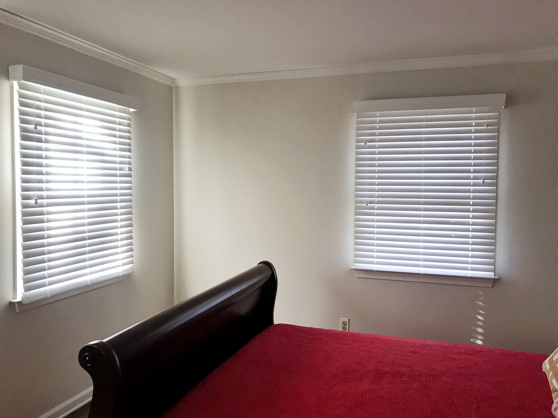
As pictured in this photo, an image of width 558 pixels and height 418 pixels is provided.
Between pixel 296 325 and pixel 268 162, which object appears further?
pixel 268 162

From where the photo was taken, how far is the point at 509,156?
9.98ft

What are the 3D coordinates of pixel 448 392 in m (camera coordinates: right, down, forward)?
(0.72, 0.79, 1.75)

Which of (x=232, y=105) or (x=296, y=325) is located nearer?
(x=296, y=325)

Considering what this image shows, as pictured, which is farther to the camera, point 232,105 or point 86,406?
point 232,105

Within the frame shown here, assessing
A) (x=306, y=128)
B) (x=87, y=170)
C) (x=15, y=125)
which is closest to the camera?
(x=15, y=125)

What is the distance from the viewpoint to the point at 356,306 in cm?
343

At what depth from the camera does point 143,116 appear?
11.4 ft

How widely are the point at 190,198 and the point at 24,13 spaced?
197 centimetres

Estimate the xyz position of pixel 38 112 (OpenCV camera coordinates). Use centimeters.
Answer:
(-149, -59, 252)

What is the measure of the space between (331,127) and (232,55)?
3.26 ft

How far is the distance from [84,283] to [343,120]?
2349 millimetres

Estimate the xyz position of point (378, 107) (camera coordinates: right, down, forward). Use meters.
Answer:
(0.79, -0.82, 3.27)

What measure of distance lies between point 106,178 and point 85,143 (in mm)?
302

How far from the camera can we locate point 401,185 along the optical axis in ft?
10.7

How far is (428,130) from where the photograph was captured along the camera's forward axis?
318 centimetres

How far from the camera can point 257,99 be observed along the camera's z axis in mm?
3664

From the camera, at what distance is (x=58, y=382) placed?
2.70 metres

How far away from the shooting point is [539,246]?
2996 mm

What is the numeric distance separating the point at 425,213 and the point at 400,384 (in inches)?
66.6

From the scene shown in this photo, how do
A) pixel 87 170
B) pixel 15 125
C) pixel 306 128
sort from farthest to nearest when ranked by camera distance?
pixel 306 128
pixel 87 170
pixel 15 125

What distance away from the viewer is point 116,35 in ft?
8.83

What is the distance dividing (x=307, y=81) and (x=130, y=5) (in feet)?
5.44
